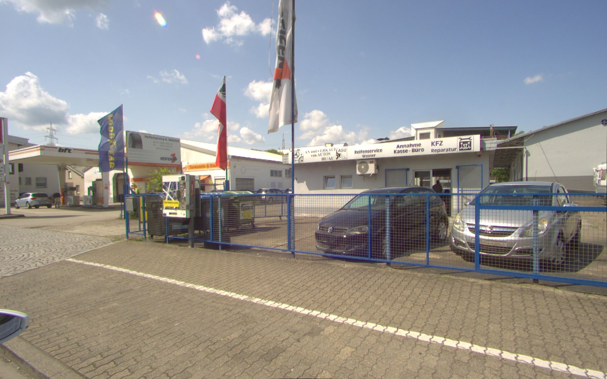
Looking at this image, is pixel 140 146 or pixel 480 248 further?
pixel 140 146

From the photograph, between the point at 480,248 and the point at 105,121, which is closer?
the point at 480,248

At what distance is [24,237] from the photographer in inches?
401

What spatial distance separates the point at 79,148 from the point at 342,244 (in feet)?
92.7

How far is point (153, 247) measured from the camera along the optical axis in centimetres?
782

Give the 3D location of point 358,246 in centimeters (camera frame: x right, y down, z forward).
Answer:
(109, 99, 616)

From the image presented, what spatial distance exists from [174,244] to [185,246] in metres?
0.29

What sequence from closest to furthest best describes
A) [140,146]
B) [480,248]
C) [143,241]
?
1. [480,248]
2. [143,241]
3. [140,146]

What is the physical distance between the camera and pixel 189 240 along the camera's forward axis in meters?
9.52

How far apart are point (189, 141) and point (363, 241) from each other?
36.9 metres

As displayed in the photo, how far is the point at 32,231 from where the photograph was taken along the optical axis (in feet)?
38.3

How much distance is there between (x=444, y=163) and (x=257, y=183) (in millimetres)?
22857

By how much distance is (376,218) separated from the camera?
5.28m

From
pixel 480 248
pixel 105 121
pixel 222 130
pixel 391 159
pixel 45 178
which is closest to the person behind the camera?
pixel 480 248

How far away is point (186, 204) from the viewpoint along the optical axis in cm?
755

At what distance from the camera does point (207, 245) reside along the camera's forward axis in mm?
7833

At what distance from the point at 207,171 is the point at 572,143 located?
33.0 m

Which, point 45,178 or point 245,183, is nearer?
point 245,183

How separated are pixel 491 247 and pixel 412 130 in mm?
77885

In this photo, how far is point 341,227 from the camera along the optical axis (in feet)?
19.0

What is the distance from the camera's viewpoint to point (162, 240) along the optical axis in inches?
383

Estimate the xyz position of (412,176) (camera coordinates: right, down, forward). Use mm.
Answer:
(4933, -837, 14086)

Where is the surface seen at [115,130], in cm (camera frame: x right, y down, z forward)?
(-1042, -345, 1716)
